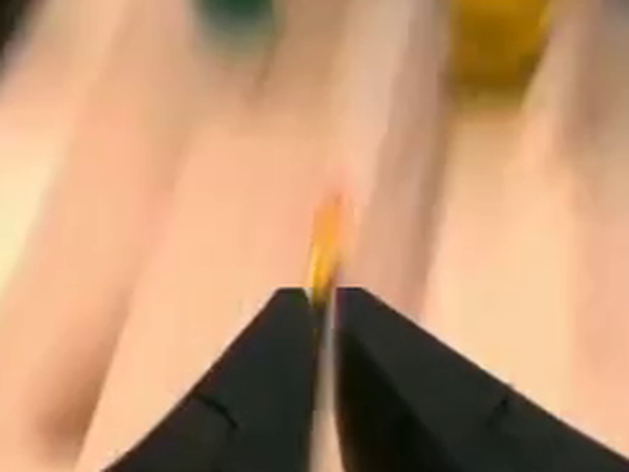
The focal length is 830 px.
Input: Please tell me the depth of the spot at pixel x=237, y=278 as seen from the camera.
a: 0.128 metres
b: 0.267 metres
c: 0.555 metres
d: 1.154 metres
Output: b
Input: If I drew a straight line from the spot at pixel x=445, y=96 to the spot at pixel x=168, y=29, how long would it be?
a: 0.052 metres
b: 0.110 metres
Output: b
Input: Estimate the distance from the camera to the spot at pixel x=273, y=168.
a: 0.285 metres
b: 0.426 metres
Output: a
Input: Please report the distance between the lens and the spot at pixel x=445, y=96.
a: 0.135 metres
b: 0.293 metres
Output: b
Input: Which one is farther, camera-wise: the spot at pixel x=168, y=29 or the spot at pixel x=604, y=247?
a: the spot at pixel x=604, y=247
b: the spot at pixel x=168, y=29
Output: b
Input: depth of the spot at pixel x=412, y=216
a: 0.272 metres
b: 0.135 metres
Output: a
Input: Work out how far the spot at pixel x=614, y=150 is from the camera's viewpoint.
a: 0.177 metres
b: 0.277 metres
Output: b
